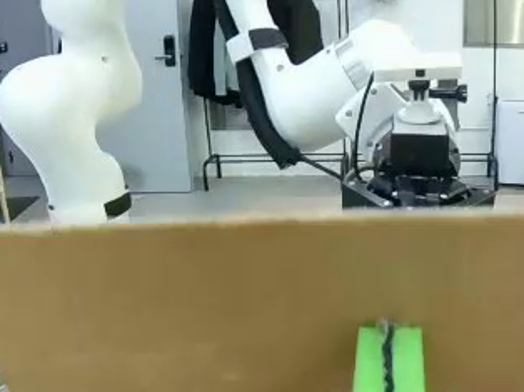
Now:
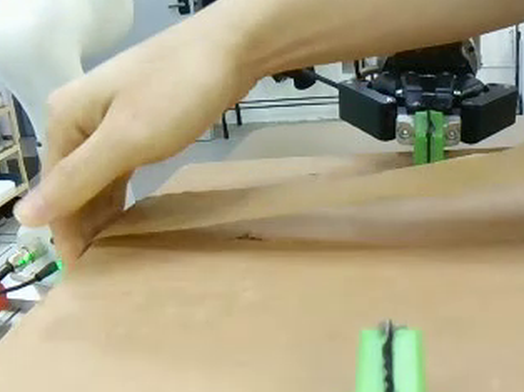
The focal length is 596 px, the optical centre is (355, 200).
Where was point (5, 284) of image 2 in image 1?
hidden
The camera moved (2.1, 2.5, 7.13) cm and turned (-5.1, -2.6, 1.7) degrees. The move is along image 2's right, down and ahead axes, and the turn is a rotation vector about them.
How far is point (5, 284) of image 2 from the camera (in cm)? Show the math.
Match in image 1: hidden, so can't triangulate
Depth: about 66.9 cm
